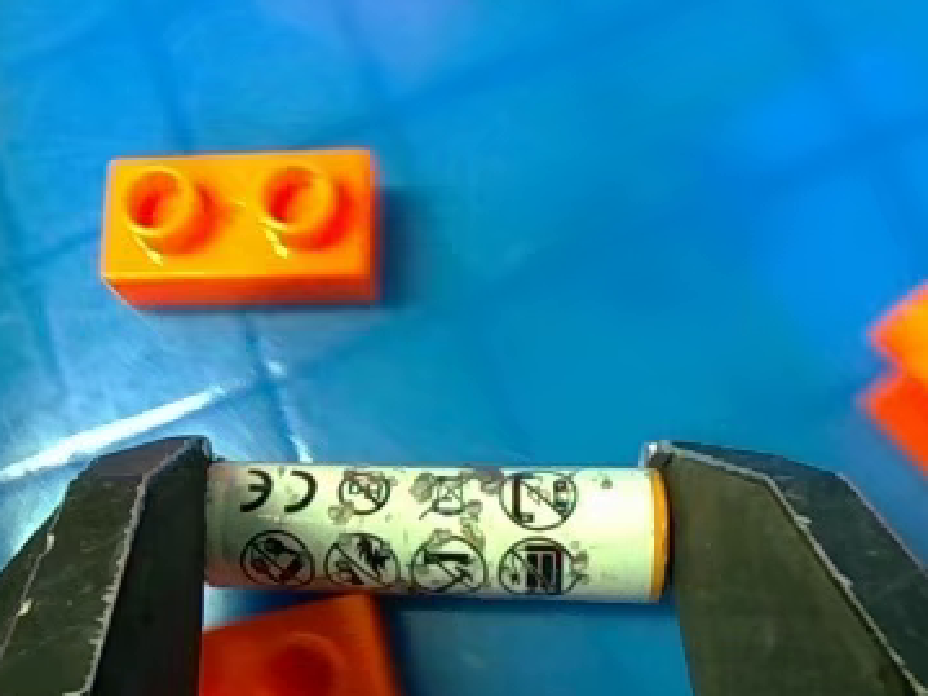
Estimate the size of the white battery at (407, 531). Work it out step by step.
Real size ~ 4.9 cm
Opposite edges: (207, 529), (665, 534)
Size in pixels = sqrt((665 - 207)**2 + (534 - 529)**2) = 458 px
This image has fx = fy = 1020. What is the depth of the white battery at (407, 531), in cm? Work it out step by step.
Depth = focal length * real size / size in pixels = 1020 * 4.9 / 458 = 10.9 cm
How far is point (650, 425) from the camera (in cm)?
11.6
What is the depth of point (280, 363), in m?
0.124
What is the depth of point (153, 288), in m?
0.120
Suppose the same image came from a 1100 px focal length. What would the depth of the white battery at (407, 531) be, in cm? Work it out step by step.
Depth = focal length * real size / size in pixels = 1100 * 4.9 / 458 = 11.8 cm
